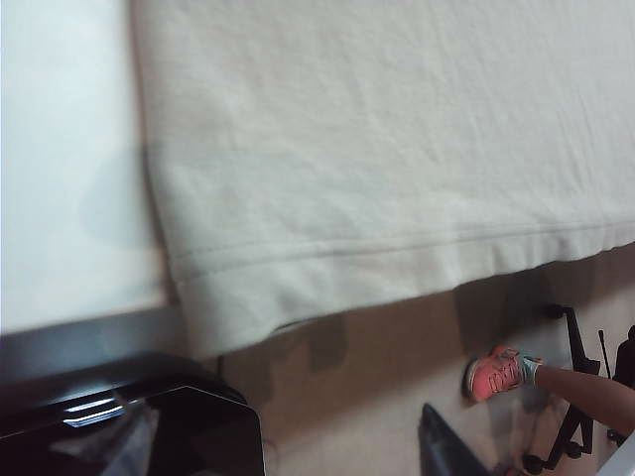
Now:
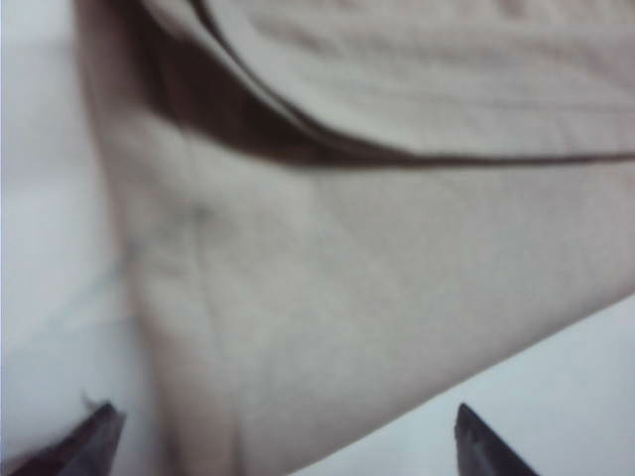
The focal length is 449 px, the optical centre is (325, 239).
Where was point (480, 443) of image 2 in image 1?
on the gripper
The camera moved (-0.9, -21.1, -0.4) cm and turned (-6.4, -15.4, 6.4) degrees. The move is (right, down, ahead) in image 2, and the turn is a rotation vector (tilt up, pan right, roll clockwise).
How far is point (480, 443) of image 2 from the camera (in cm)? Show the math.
Match in image 1: it moves with the camera, so can't triangulate
Estimated depth ~ 8.3 cm
